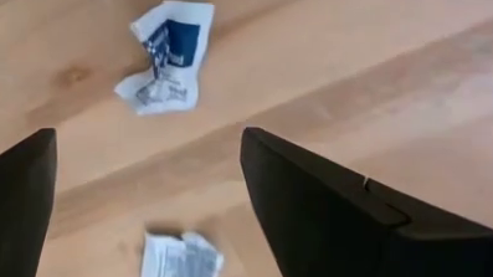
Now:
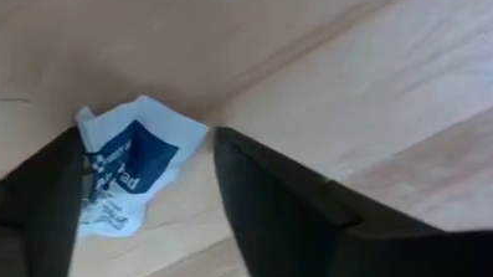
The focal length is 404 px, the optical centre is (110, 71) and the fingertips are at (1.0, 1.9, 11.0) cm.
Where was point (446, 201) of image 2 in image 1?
[385, 113]
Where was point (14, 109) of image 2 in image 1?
[120, 0]
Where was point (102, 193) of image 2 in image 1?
[162, 71]
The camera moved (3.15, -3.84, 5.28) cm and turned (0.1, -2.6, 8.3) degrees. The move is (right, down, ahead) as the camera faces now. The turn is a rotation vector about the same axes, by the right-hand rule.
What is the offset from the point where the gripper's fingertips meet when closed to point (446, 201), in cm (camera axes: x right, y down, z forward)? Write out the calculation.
Same point in image 1: (385, 113)
Lens distortion: small
With the camera's turn undone = (385, 113) rotated by (-0.1, 2.6, -8.3) degrees = (416, 72)
Parallax in y = 72 - 201 = -129 px
Pixels from centre = 72 - 71 = 1 px
Depth = (focal length * move down - pixels from centre * move ahead) / parallax = (404 * (-3.84) - 1 * 5.28) / (-129) = (-1551.36 - 5.28) / (-129) = -1556.64 / (-129) = 12.1 cm
Right of the camera: about 10.2 cm
Down from the camera: about 4.0 cm
From the fingertips = (right, down, depth) - fingertips = (10.2, 4.0, 12.1) - (1.0, 1.9, 11.0) = (9.2, 2.1, 1.1) cm
Between the fingers? no
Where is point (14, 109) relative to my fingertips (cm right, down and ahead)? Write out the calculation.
Same point in image 1: (120, 0)
Lens distortion: small
With the camera's turn undone = (120, 0) rotated by (-0.1, 2.6, -8.3) degrees = (128, -1)
Parallax in x = 128 - 14 = 114 px
Pixels from centre = 128 - 110 = 18 px
Depth = (focal length * move right - pixels from centre * move ahead) / parallax = (404 * 3.15 - 18 * 5.28) / 114 = (1272.6 - 95.04) / 114 = 1177.56 / 114 = 10.3 cm
Right of the camera = (x - centre x) * depth / focal length = (14 - 110) * 10.3 / 404 = -2.4 cm
Down from the camera = (y - centre y) * depth / focal length = (109 - 71) * 10.3 / 404 = 1.0 cm
From the fingertips = (right, down, depth) - fingertips = (-2.4, 1.0, 10.3) - (1.0, 1.9, 11.0) = (-3.4, -0.9, -0.7) cm
Between the fingers? maybe
